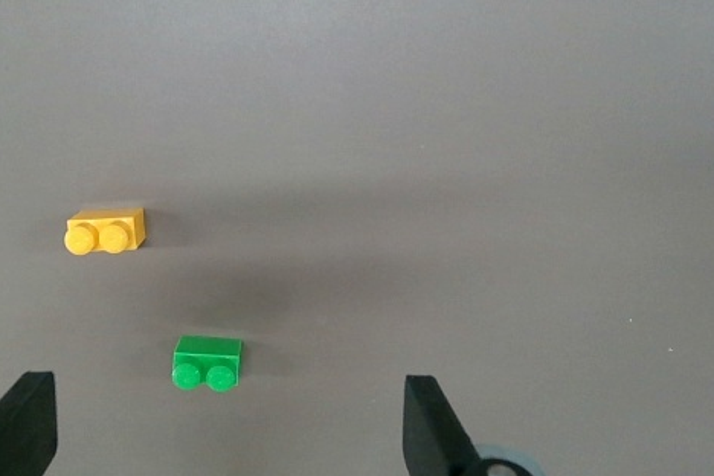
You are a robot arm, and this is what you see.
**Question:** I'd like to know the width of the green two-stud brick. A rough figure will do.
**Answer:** 42 mm

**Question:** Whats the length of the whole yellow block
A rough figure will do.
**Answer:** 69 mm

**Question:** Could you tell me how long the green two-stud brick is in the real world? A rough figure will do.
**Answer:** 63 mm

